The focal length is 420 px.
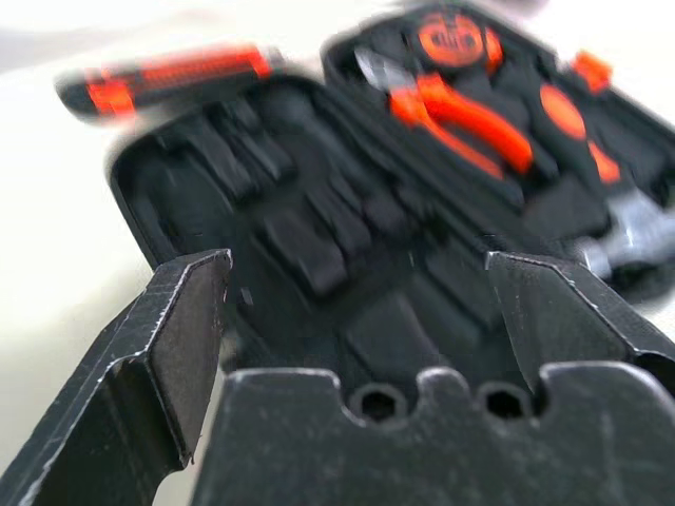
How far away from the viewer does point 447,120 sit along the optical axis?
0.847 feet

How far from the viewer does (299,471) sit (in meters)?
0.04

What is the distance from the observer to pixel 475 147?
0.25 metres

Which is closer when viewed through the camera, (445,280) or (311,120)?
(445,280)

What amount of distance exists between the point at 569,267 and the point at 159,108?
274 mm

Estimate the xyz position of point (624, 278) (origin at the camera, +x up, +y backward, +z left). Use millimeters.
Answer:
(-14, -207, -146)

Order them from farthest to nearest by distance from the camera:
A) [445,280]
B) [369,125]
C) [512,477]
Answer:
1. [369,125]
2. [445,280]
3. [512,477]

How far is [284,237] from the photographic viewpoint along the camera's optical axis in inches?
8.28

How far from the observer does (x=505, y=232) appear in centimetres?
21.0

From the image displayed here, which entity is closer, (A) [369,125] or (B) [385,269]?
(B) [385,269]

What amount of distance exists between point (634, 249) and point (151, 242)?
0.24 m

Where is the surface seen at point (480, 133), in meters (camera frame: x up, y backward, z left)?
(0.071, -0.252, -0.089)

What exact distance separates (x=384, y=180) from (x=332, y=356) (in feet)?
0.34

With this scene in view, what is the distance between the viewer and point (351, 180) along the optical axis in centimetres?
23.3

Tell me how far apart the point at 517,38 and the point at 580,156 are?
103mm

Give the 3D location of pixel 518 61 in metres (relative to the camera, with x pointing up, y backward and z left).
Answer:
(0.126, -0.276, -0.123)

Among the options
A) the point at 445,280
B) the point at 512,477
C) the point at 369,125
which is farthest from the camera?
the point at 369,125

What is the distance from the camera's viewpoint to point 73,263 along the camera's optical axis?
21.8 centimetres

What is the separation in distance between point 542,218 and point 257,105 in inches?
7.05

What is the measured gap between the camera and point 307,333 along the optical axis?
0.637 ft

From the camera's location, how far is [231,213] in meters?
0.23

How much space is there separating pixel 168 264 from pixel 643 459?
0.07 m
